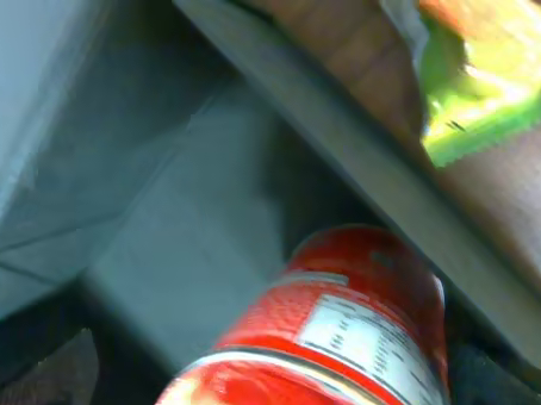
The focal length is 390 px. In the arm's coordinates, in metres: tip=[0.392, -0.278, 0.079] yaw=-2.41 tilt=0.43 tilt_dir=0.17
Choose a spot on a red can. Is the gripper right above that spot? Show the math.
Red can: at (329, 359)
Spot straight below the gripper: (266, 351)
Offset right in the image ≈ 0.018 m
Offset up in the image ≈ 0.009 m (measured parallel to the ground, though from here the point appears below the landing spot)
Image right, in the arm's axes = (cos(yaw), sin(yaw)) = (cos(-2.41), sin(-2.41)) = (-0.744, -0.668)
Image up, in the arm's axes = (-sin(yaw), cos(yaw)) = (0.668, -0.744)
Move = offset right × image right + offset up × image up = 0.018 × (-0.744, -0.668) + 0.009 × (0.668, -0.744) = (-0.007, -0.019) m
Goal = tip + move = (0.392, -0.278) + (-0.007, -0.019) = (0.385, -0.297) m
Distance to move = √((-0.007)² + (-0.019)²) = 0.02025 m
Lined up (within 0.02 m)? 0.02025 ≥ 0.02, so no
